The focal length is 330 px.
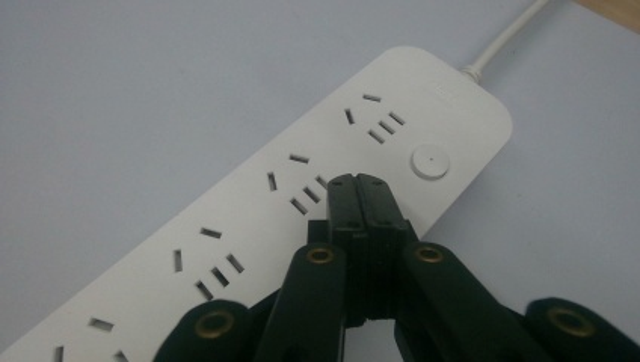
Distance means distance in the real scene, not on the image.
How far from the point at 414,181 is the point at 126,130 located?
14.5cm

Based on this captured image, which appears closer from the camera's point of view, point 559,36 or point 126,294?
point 126,294

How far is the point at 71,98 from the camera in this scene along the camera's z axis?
177mm

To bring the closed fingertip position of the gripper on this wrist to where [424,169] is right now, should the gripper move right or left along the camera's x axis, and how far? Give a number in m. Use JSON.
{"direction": "right", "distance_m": 0.031}

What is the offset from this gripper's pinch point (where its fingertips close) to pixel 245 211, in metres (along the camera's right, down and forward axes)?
(-0.035, 0.005, 0.005)

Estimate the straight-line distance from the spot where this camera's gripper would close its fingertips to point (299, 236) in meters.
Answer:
0.02

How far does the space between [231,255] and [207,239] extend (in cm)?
1.0

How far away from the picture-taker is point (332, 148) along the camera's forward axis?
5.06 inches

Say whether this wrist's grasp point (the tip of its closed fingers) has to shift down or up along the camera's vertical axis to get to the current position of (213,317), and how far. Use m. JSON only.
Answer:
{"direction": "down", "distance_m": 0.018}

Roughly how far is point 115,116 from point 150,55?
0.148ft

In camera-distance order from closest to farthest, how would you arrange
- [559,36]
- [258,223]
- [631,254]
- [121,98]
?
[258,223], [631,254], [121,98], [559,36]

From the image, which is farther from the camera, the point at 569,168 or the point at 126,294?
the point at 569,168

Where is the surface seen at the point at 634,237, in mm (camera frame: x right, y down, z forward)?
(142, 26, 147)

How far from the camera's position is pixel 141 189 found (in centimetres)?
15.5

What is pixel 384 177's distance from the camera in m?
0.12

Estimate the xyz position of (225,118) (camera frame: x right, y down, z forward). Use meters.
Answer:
(-0.049, -0.033, 0.172)

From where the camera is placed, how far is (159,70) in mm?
186

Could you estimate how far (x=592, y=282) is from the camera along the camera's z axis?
5.46 inches

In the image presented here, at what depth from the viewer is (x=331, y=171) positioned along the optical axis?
12.5 centimetres

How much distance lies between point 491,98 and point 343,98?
6.3 centimetres

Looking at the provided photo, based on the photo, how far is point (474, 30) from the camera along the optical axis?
7.92 inches

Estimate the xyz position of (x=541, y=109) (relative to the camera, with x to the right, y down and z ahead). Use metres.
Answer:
(0.120, -0.039, 0.177)

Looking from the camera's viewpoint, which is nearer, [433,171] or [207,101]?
[433,171]

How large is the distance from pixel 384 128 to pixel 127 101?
0.455 ft

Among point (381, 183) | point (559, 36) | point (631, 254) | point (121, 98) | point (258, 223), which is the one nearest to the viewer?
point (381, 183)

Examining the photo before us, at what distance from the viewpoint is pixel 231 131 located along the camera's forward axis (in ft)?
0.55

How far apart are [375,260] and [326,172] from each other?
0.181 feet
